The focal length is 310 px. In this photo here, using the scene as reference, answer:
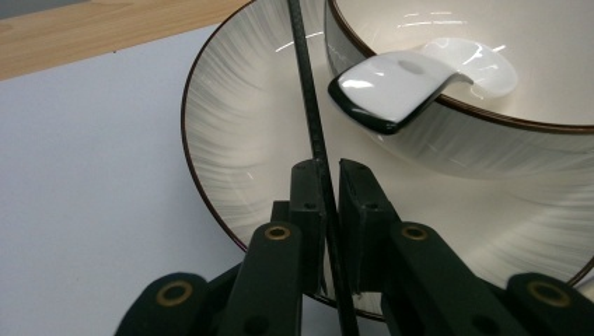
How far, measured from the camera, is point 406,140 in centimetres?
9.4

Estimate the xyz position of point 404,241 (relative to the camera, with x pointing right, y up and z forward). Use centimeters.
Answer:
(2.3, -1.6, 6.6)

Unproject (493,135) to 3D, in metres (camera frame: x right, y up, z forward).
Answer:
(0.050, 0.008, 0.076)

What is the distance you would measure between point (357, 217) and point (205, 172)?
0.065 m

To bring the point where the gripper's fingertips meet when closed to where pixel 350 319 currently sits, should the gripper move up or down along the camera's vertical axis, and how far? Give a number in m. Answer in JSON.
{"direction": "down", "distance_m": 0.031}

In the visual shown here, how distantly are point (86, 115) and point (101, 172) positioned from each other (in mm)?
39

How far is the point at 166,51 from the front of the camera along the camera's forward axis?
18.6cm

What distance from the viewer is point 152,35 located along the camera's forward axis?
8.77 inches

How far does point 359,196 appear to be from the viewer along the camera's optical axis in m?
0.078

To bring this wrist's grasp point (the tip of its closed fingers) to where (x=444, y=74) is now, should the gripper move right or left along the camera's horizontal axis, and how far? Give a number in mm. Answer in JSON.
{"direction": "right", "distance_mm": 25}

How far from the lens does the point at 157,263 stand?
0.413 feet

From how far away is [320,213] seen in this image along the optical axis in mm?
74

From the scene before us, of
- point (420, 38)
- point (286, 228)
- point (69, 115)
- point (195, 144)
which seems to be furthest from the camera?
point (69, 115)

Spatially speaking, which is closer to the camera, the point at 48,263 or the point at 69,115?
the point at 48,263

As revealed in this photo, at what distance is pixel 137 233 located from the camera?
132 mm

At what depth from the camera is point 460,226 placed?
0.415 feet

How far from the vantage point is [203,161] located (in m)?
0.118

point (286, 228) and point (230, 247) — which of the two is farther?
point (230, 247)

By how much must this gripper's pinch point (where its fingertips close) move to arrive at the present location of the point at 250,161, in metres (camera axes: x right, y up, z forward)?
(-0.031, 0.010, 0.024)

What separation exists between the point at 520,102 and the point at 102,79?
21.7 centimetres

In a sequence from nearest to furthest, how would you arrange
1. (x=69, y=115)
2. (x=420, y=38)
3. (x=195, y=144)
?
(x=195, y=144) → (x=420, y=38) → (x=69, y=115)

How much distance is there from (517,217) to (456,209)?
2.4 cm

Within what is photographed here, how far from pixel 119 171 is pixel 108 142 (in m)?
0.020

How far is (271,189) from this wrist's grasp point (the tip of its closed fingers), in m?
0.029

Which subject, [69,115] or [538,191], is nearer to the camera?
[538,191]

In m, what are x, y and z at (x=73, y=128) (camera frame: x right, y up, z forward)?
(-0.117, 0.021, 0.158)

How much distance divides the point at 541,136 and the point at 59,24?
302mm
